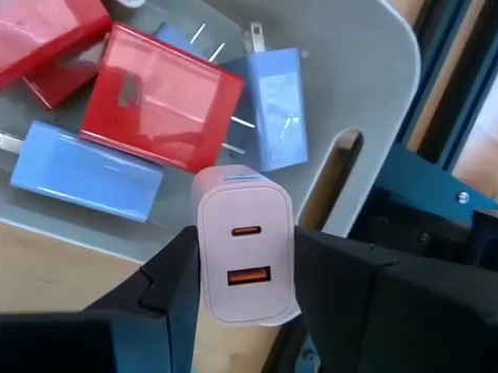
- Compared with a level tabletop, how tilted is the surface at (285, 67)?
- 4°
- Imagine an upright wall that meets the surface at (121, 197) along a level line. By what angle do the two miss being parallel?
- 88°
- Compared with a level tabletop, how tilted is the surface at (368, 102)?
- 71°
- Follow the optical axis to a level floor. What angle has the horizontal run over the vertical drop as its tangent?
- 29°
